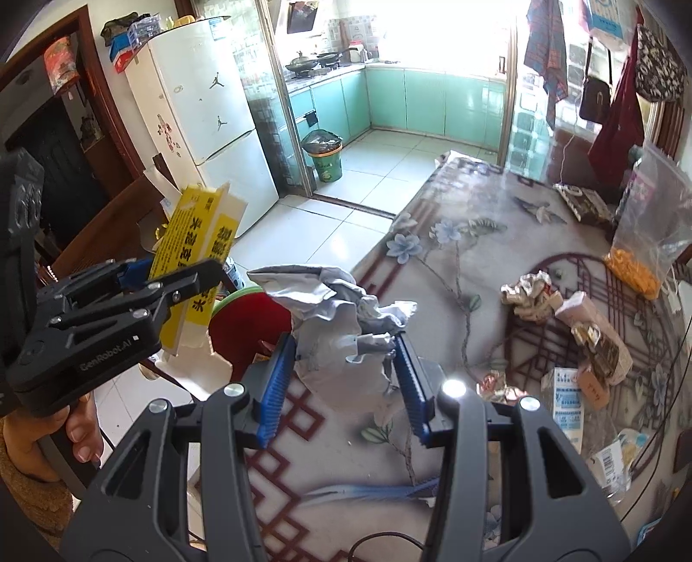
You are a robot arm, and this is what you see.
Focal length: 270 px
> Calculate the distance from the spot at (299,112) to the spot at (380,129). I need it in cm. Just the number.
117.6
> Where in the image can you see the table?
(437,267)
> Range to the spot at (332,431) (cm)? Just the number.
26.4
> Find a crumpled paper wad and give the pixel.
(341,320)
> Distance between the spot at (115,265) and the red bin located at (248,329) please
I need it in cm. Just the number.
46.2
